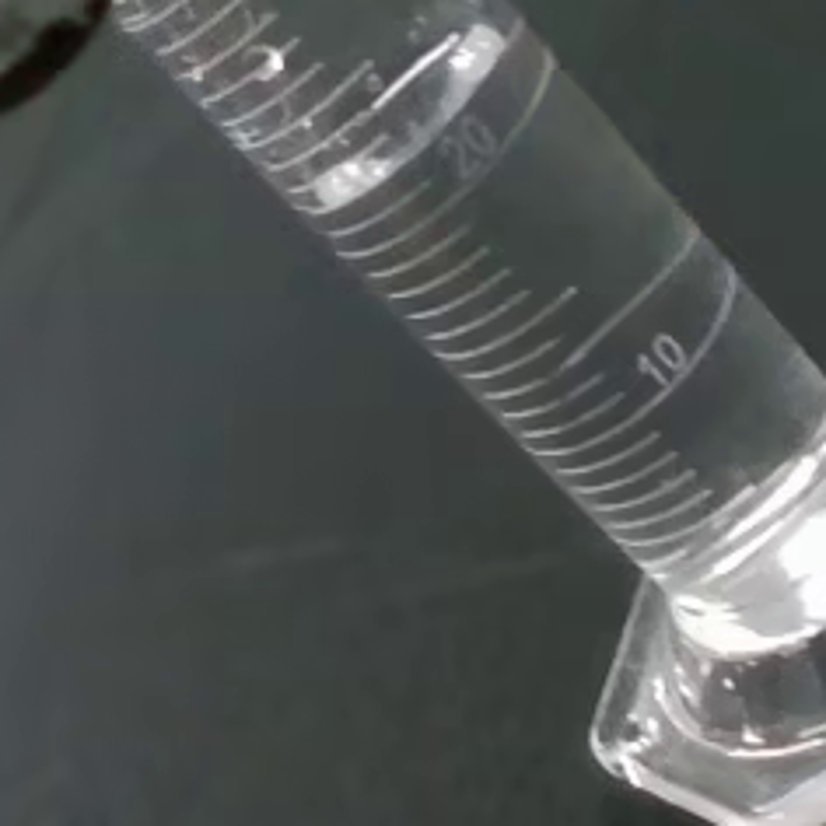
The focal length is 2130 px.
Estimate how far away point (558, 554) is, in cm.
27.9
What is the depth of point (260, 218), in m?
0.44
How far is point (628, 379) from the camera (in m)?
0.20
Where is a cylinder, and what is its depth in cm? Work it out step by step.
Pixel: (306, 1)
Opposite edges: (402, 321), (611, 131)
Size in pixels = √((611 - 402)² + (321 - 131)²) = 282 px
Real size ≈ 2.5 cm
Distance = focal length × real size / size in pixels = 2130 × 2.5 / 282 = 18.9 cm
